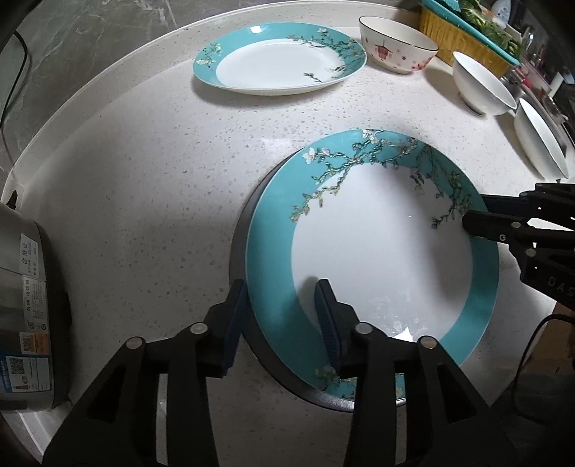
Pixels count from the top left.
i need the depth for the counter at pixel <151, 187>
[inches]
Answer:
Around 7.3 inches.
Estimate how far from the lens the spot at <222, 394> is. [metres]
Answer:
Approximately 0.125 metres.
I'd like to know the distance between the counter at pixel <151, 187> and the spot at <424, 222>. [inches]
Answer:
I'd say 9.7 inches.
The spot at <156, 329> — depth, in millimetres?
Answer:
It's roughly 143 millimetres from the lens.
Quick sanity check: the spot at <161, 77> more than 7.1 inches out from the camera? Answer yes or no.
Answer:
Yes
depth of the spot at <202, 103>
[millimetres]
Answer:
221 millimetres from the camera.
